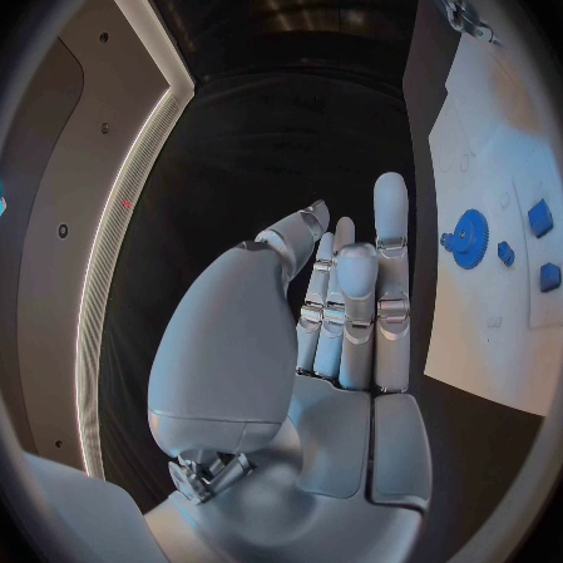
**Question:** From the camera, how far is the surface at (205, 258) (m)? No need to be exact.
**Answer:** 0.72 m

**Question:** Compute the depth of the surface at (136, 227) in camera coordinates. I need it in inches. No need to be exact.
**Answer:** 40 in

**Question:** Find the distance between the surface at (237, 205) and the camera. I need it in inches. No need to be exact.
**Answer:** 28 in

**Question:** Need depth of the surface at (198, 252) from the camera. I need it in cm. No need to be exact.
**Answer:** 74 cm

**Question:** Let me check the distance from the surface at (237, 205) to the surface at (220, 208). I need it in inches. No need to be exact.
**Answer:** 4 in

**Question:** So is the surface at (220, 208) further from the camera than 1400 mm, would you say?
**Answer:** no

